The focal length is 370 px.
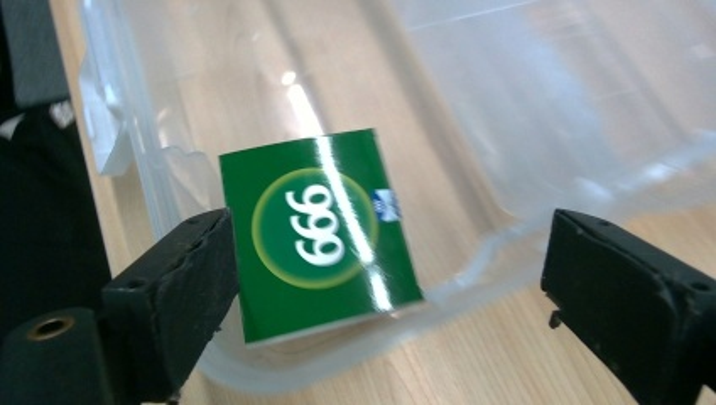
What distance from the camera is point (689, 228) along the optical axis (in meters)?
0.276

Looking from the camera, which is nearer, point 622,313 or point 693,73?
point 622,313

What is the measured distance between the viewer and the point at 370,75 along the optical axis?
0.293 m

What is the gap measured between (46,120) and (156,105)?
0.140 m

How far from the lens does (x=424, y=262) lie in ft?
0.798

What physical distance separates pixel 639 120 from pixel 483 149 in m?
0.147

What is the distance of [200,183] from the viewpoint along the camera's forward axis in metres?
0.246

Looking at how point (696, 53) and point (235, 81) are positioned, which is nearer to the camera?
point (235, 81)

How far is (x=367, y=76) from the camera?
0.957ft

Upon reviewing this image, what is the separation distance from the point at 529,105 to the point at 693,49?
192 mm

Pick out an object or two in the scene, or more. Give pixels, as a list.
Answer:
- green packet (316, 232)

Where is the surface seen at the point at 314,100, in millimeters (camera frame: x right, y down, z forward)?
(-32, -77, 279)

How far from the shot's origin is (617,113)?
307 millimetres

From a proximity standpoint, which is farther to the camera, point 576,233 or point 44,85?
point 44,85

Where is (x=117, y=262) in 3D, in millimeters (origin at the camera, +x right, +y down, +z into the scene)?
(-146, 37, 222)

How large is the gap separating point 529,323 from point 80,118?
0.332m

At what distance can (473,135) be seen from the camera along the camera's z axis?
28.3cm

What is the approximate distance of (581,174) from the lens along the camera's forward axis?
282 millimetres
